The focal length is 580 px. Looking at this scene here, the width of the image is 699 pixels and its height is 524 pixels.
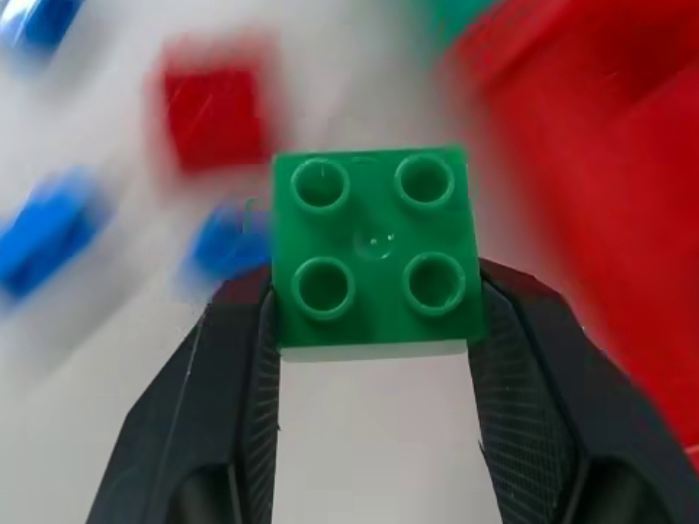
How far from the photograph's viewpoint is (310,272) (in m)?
0.085

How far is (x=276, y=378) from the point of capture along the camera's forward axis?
81mm

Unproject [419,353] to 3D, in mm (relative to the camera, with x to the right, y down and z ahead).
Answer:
(11, 14, 91)

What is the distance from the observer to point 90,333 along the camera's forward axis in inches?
5.84

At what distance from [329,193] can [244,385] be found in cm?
3.6

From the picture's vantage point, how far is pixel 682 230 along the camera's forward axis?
4.91 inches

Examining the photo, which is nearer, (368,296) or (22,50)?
(368,296)

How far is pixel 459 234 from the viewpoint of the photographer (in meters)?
0.088

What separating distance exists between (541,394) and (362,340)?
28 millimetres

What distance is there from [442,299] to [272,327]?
0.99 inches

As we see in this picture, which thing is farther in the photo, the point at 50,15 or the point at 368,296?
the point at 50,15

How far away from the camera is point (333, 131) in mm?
170

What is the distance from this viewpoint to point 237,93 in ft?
0.498

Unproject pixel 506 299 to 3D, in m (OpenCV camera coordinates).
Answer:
(0.021, 0.005, 0.077)

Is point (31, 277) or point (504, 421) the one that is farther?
point (31, 277)

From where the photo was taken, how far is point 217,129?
15.1cm

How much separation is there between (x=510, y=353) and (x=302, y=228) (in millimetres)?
35

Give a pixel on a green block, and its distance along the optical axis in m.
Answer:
[380, 253], 0.087 m
